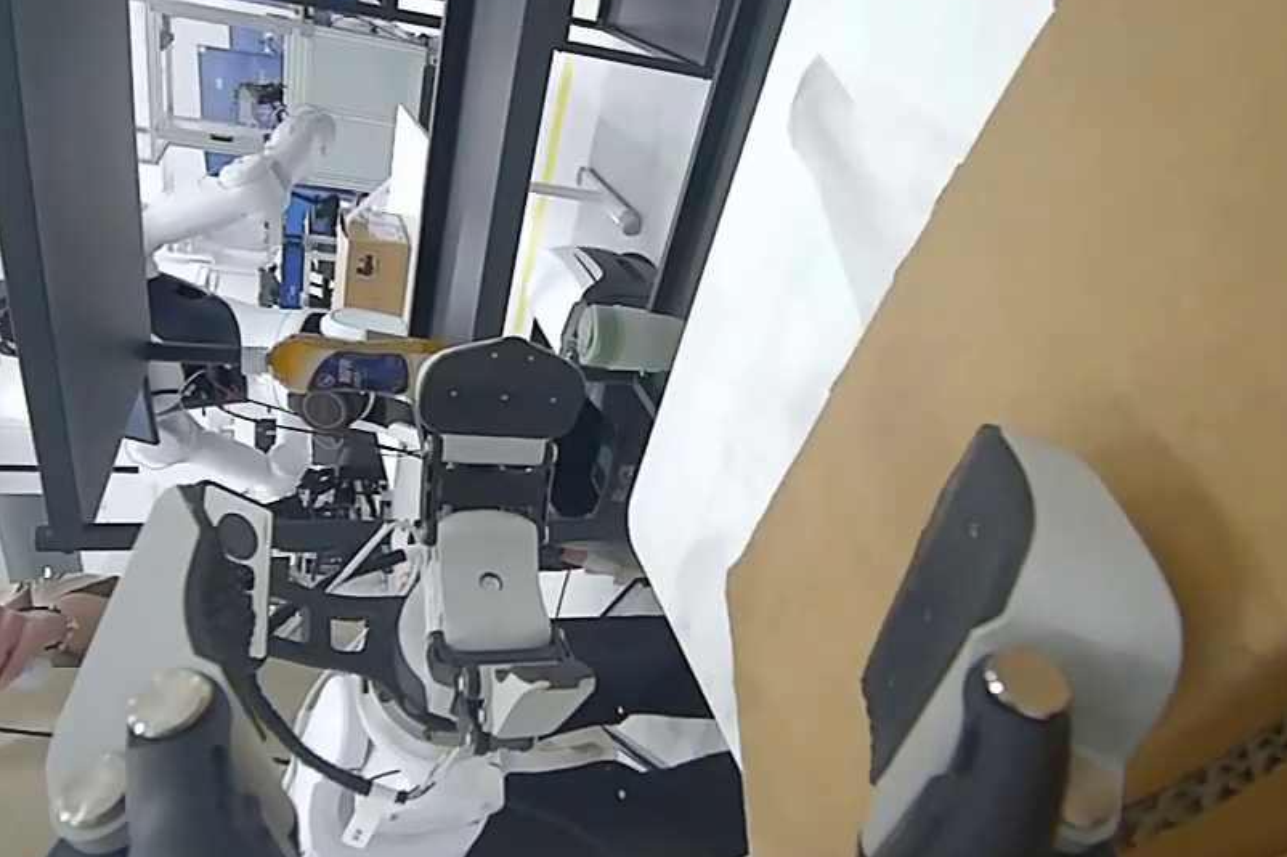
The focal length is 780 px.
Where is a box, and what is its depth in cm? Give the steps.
Pixel: (371, 236)
Edge pixels: (370, 310), (377, 212)
Size in the image = sqrt((377 - 370)**2 + (310 - 212)**2) = 98 px
Real size ~ 23.4 cm
Distance = focal length * real size / size in the image = 780 * 23.4 / 98 = 186.2 cm
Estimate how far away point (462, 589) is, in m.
0.281
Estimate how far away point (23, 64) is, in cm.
47.1
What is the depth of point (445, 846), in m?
0.424
